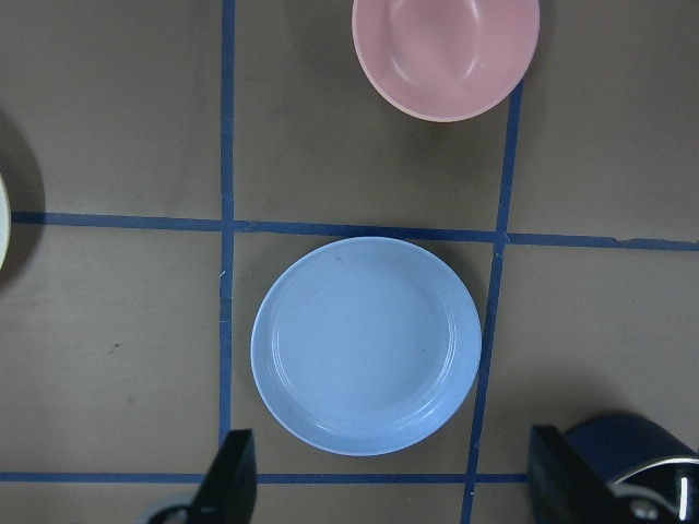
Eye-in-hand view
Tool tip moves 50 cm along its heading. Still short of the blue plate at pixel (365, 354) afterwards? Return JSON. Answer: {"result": false}
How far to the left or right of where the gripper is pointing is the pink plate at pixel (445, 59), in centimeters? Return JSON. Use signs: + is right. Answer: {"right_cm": 6.2}
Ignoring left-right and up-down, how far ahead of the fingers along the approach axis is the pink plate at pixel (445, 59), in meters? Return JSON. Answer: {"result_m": 0.272}
